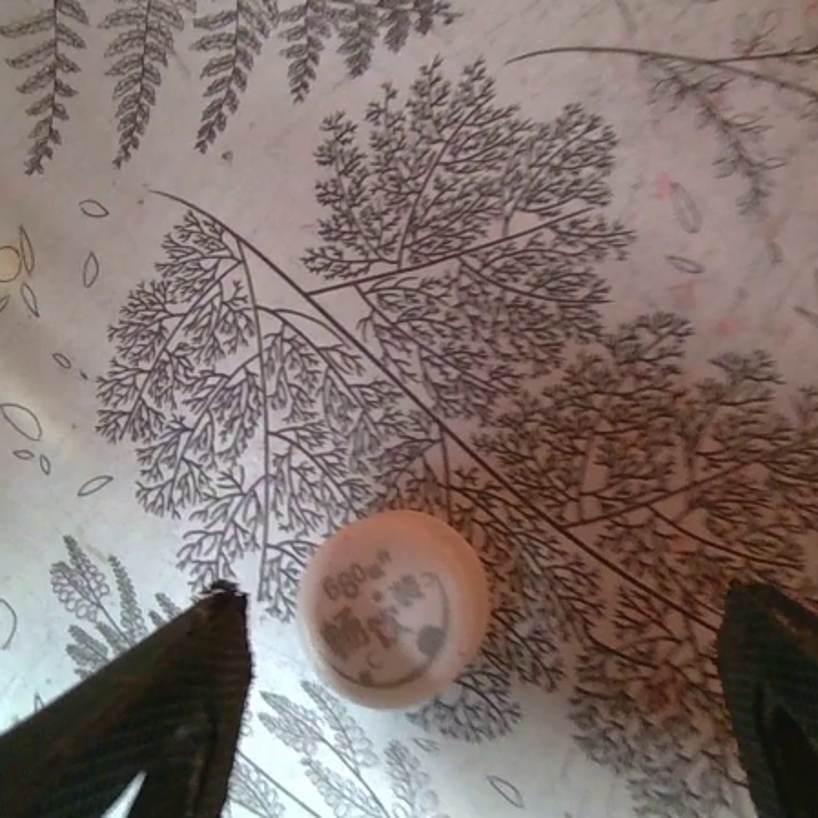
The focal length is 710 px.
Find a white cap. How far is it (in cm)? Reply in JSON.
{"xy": [394, 594], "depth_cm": 10.8}
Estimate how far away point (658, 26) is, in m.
0.122
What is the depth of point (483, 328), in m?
0.122
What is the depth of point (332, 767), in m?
0.119
